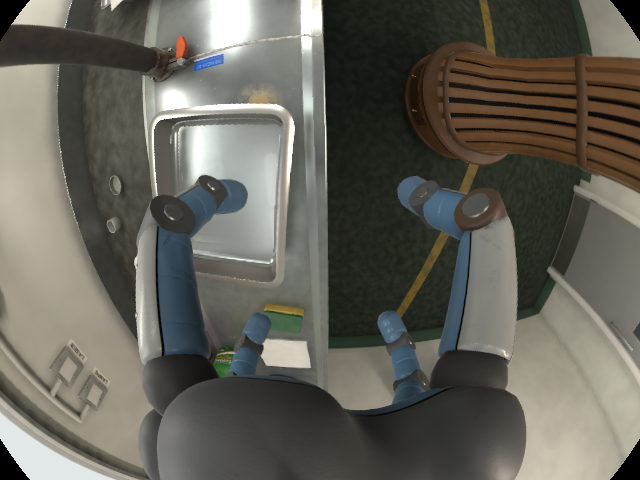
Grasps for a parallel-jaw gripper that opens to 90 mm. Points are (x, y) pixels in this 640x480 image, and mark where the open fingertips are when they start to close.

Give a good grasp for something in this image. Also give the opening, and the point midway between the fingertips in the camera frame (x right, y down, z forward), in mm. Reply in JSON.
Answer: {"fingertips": [[187, 33], [187, 72]], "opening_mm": 90, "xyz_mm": [-247, -347, 266]}

